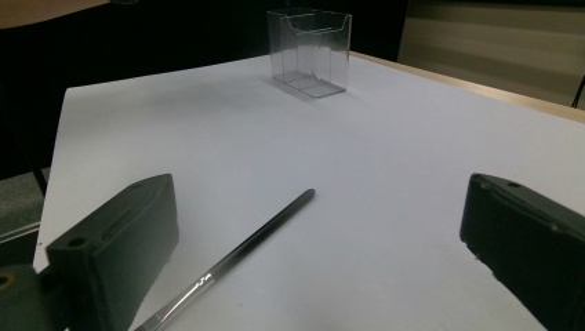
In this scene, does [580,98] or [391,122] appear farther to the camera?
[580,98]

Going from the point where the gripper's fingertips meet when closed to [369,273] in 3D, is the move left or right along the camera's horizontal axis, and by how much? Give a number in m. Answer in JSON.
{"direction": "right", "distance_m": 0.036}

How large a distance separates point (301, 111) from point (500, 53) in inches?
51.39

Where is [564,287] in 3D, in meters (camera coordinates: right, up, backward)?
(0.055, -0.025, -0.060)

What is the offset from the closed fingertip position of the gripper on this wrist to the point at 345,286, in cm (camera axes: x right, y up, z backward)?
(2.2, -6.2, -5.7)

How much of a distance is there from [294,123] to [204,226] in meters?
0.177

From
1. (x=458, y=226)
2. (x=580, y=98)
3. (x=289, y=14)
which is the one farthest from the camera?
(x=580, y=98)

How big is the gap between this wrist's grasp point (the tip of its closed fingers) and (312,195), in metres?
0.123

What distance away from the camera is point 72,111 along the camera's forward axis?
16.40 inches

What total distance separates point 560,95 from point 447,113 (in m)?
1.209

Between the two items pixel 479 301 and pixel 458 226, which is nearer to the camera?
pixel 479 301

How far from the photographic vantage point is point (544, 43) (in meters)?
1.146

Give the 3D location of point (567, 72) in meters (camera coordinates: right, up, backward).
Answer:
(1.045, 0.351, -1.129)

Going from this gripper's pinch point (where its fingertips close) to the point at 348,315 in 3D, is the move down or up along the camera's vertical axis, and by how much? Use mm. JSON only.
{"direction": "down", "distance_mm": 72}

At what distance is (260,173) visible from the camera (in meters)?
0.268

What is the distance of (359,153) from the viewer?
0.288 meters

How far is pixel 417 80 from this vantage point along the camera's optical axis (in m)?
0.455

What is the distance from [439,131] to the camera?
0.318 metres

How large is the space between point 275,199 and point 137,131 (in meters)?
0.212

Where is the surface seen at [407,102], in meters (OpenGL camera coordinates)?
(0.150, 0.080, -0.387)

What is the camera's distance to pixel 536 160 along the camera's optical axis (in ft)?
0.874

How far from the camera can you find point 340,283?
171mm

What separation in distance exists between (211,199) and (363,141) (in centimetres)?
16.2

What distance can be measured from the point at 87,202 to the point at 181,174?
76 mm

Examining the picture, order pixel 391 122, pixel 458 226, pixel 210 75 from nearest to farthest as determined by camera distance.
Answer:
1. pixel 458 226
2. pixel 391 122
3. pixel 210 75

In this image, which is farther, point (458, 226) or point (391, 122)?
point (391, 122)

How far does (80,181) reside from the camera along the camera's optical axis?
0.886 ft
